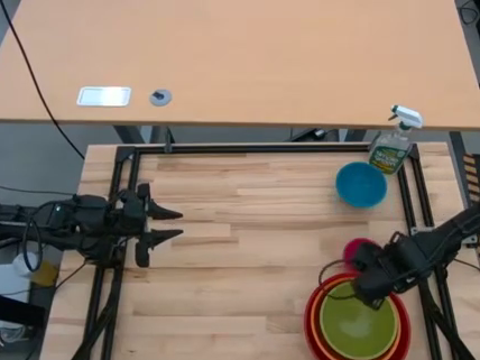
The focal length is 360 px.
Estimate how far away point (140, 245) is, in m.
0.739
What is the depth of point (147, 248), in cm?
73.9
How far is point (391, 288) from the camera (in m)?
0.678
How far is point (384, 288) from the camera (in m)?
0.671
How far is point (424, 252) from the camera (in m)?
0.618
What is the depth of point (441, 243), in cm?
62.3
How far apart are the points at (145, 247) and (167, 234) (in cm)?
6.1
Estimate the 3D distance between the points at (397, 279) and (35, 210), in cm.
74.6
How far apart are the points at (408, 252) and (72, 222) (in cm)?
64.5
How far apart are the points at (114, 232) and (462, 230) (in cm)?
67.9
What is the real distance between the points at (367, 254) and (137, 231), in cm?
49.7
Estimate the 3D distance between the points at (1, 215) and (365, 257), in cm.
78.4
